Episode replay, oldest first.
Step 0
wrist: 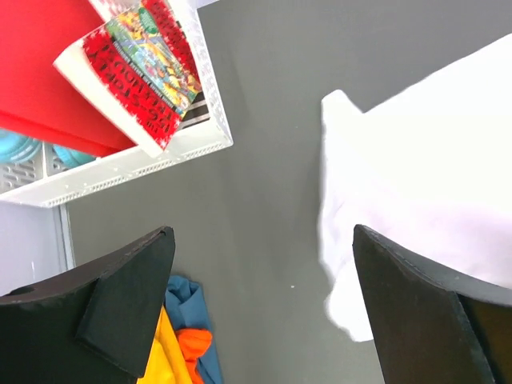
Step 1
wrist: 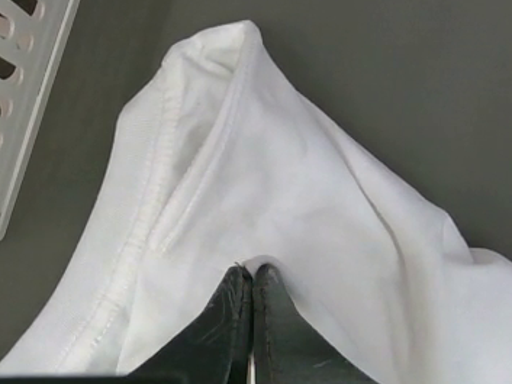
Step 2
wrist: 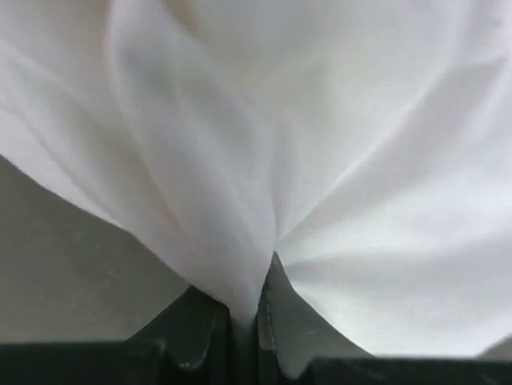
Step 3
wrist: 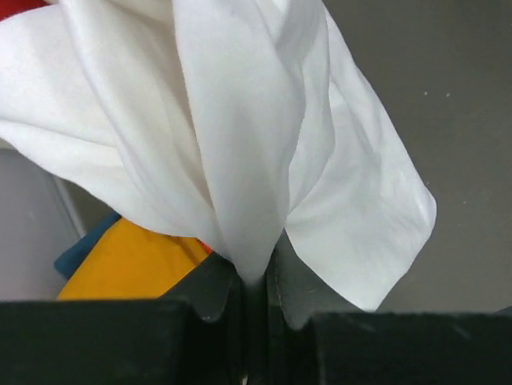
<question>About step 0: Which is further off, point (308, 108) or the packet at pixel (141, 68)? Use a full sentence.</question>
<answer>As for point (308, 108) and the packet at pixel (141, 68), the farther away is point (308, 108).</answer>
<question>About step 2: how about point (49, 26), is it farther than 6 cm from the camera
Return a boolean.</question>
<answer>true</answer>
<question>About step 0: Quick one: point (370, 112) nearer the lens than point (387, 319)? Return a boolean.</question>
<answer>false</answer>
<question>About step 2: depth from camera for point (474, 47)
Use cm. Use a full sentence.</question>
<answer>Point (474, 47) sits 17.3 cm from the camera.</answer>
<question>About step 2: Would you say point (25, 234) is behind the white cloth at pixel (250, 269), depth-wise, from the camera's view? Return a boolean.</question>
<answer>true</answer>
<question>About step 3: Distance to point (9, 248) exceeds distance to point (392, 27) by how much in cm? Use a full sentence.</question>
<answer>The range offset of point (9, 248) beyond point (392, 27) is 8.3 cm.</answer>
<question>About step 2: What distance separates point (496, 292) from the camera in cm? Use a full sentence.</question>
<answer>Judging by eye, point (496, 292) is 20.2 cm from the camera.</answer>
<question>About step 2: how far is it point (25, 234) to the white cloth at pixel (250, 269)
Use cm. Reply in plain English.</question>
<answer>Straight-line distance, point (25, 234) to the white cloth at pixel (250, 269): 12.0 cm.</answer>
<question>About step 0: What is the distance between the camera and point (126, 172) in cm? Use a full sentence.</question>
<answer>Point (126, 172) appears at a camera distance of 45.9 cm.</answer>
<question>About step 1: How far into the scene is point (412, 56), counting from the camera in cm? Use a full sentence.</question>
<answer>Point (412, 56) appears at a camera distance of 21.6 cm.</answer>
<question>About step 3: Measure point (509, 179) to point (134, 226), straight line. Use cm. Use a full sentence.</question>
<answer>A straight line from point (509, 179) to point (134, 226) would be 38.0 cm long.</answer>
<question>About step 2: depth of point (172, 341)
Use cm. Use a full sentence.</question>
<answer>Seen from the camera, point (172, 341) lies at a depth of 7.5 cm.</answer>
